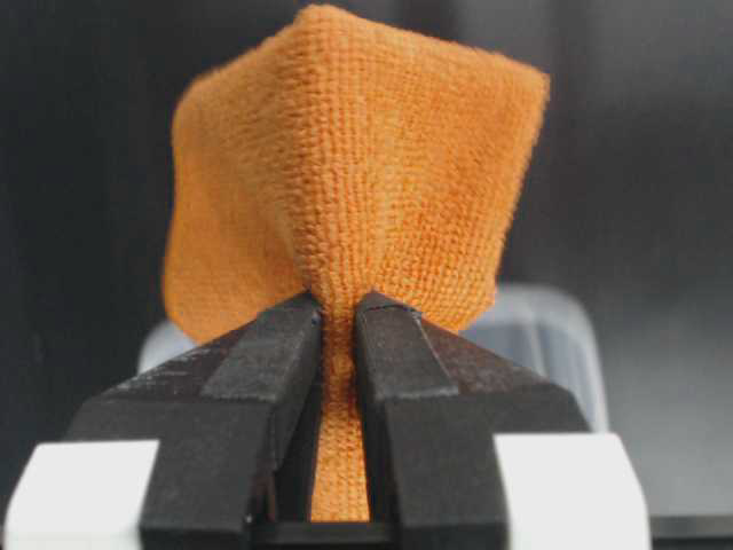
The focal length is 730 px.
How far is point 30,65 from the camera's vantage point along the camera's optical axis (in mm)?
390

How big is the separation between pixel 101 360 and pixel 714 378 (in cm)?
32.8

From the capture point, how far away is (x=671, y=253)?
373 mm

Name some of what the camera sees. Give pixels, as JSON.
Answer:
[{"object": "orange towel", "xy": [356, 172]}]

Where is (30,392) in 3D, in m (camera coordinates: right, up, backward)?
(-0.181, -0.068, -0.406)

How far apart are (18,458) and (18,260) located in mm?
113

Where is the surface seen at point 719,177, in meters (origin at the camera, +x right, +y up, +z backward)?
(0.185, 0.047, -0.367)

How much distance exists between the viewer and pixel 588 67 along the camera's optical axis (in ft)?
1.21

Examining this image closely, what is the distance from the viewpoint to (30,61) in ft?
1.28

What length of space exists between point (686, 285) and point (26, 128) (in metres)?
0.36

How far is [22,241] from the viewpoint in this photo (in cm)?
39.9

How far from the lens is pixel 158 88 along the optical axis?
385mm

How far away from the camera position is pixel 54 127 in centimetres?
39.2

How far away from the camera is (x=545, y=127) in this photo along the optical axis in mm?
372

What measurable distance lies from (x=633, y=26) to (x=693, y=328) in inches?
6.16
